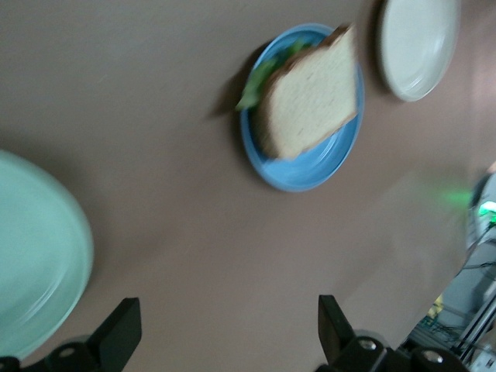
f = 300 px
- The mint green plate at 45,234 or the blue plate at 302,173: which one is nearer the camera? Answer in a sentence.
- Measured from the camera, the closer of the mint green plate at 45,234 and the blue plate at 302,173 is the mint green plate.
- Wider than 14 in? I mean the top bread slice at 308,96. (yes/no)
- No.
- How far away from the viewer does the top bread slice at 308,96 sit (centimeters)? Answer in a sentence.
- Relative to the camera, the top bread slice at 308,96 sits at a depth of 35.1 cm.
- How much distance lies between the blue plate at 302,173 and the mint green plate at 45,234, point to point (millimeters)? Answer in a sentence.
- The straight-line distance between the blue plate at 302,173 and the mint green plate at 45,234 is 307 mm.
